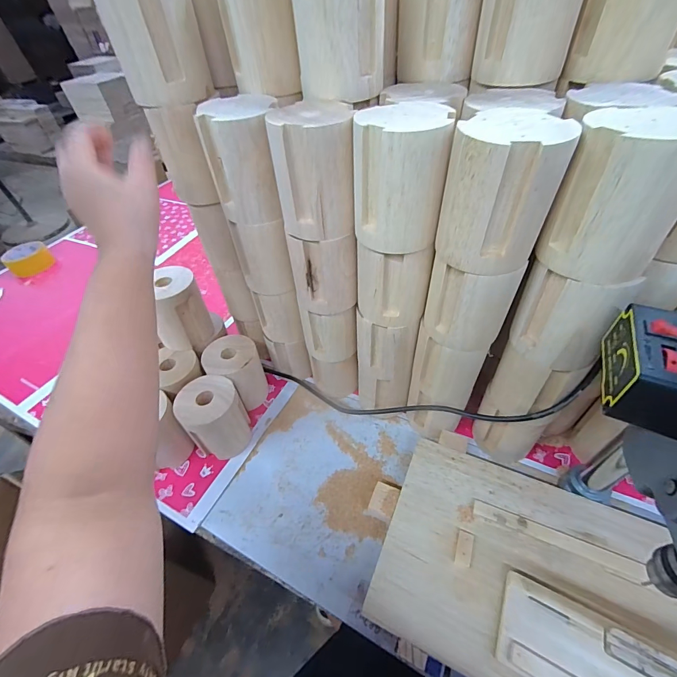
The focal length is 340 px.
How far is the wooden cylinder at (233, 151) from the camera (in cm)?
34.2
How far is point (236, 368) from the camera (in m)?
0.492
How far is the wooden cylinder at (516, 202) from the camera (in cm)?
26.2
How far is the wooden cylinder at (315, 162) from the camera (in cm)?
31.8
